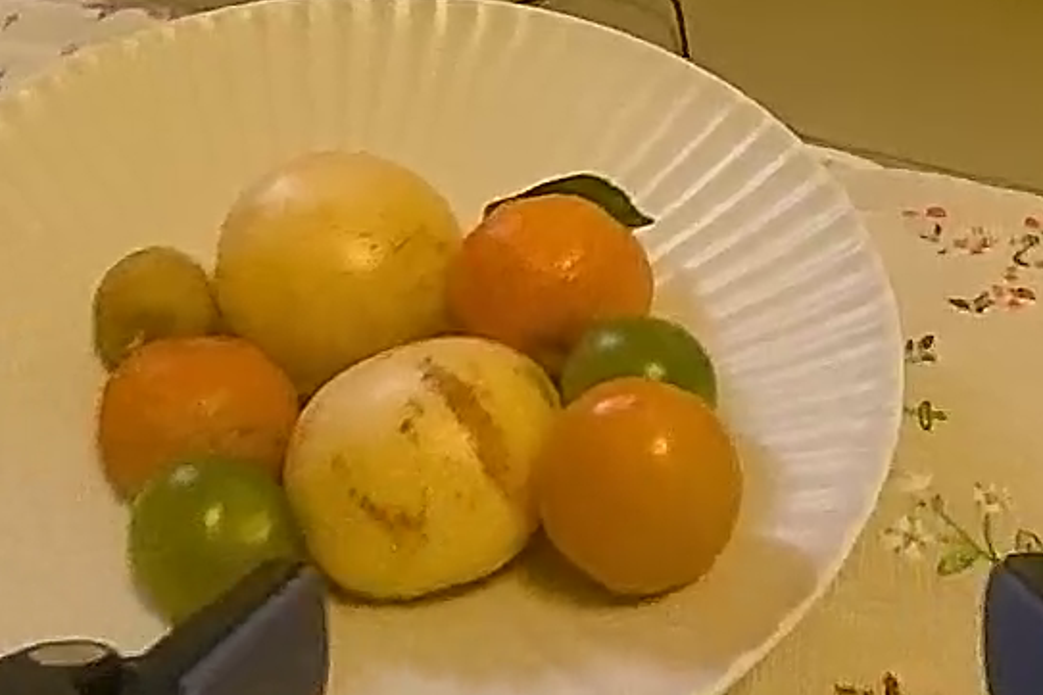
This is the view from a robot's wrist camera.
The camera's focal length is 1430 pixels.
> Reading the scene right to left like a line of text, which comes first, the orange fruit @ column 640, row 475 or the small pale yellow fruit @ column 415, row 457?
the orange fruit
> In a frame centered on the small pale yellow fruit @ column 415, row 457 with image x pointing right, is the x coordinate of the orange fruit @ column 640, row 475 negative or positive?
positive
